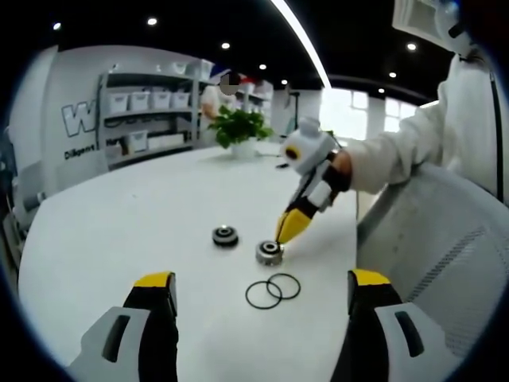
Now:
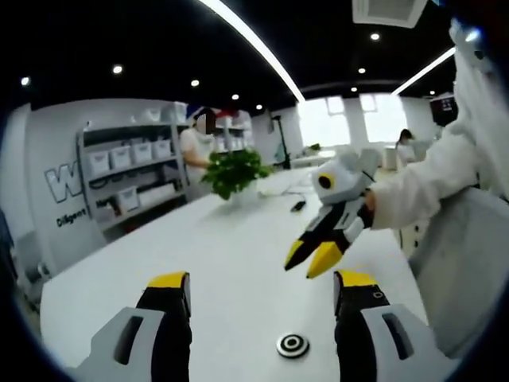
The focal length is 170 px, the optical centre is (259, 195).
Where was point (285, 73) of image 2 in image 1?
[316, 55]
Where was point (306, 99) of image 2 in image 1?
[332, 86]
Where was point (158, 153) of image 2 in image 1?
[176, 103]
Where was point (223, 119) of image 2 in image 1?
[246, 85]
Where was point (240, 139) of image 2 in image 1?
[258, 107]
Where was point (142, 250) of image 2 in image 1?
[142, 174]
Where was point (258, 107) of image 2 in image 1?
[284, 81]
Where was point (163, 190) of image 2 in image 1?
[172, 139]
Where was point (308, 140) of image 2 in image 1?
[324, 125]
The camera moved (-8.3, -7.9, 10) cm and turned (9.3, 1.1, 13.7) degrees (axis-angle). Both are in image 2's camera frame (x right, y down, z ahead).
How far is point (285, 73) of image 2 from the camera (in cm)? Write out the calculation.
Match in image 1: (316, 55)
Lens distortion: too large to triangulate
Depth by eye ~ 270.1 cm
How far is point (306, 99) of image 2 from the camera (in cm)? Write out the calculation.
Match in image 1: (332, 86)
Lens distortion: too large to triangulate
Depth by eye ~ 466.5 cm
